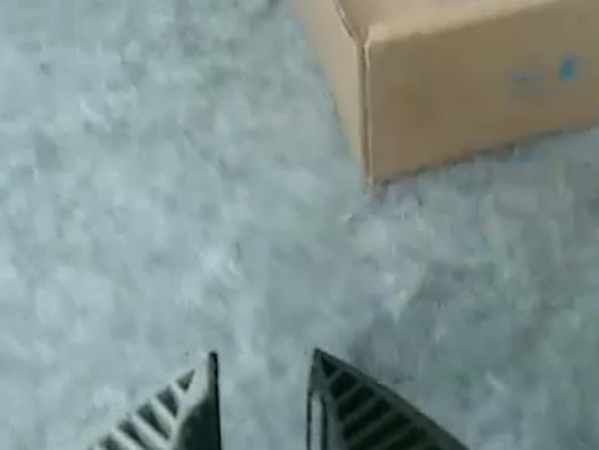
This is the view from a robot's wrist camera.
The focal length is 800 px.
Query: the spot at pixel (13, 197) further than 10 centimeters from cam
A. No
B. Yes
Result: B
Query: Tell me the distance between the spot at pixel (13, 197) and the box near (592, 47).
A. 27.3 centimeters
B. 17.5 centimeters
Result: B
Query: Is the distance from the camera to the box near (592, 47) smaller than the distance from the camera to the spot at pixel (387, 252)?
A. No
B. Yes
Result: B
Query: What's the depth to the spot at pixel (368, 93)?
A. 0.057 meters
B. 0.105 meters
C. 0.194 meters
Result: C
